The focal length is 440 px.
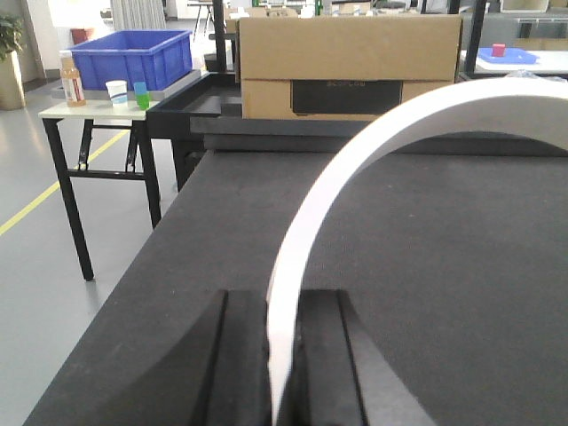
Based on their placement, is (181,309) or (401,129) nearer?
(401,129)

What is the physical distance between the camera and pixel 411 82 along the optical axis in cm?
94.5

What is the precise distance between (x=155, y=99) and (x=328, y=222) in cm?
107.1

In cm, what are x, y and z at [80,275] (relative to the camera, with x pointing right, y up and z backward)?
(-84.7, -37.6, -196.6)

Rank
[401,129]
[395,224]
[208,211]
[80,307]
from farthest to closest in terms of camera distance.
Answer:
[80,307]
[208,211]
[395,224]
[401,129]

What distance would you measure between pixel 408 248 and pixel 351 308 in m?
0.591

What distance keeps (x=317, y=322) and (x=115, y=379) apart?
445 millimetres

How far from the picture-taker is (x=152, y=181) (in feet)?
5.450

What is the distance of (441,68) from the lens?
3.053ft

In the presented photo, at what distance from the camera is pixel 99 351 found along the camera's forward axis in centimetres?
50.1

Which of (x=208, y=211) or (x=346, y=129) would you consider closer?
(x=208, y=211)

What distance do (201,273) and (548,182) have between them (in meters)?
0.668

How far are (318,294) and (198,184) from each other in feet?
2.692

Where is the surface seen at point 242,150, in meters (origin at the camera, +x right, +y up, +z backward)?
(-0.071, 0.097, -1.055)

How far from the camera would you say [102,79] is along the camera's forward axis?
62.45 inches

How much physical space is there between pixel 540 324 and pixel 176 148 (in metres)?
1.270

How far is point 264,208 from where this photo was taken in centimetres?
79.3

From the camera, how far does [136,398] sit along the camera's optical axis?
71 mm

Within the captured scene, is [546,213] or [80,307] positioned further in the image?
[80,307]

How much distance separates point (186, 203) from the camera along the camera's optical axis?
2.715ft

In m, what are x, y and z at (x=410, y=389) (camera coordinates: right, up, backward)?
(0.136, -0.195, -0.436)

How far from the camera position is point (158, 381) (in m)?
0.075

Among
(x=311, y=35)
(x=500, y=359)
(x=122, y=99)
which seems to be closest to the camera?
(x=500, y=359)
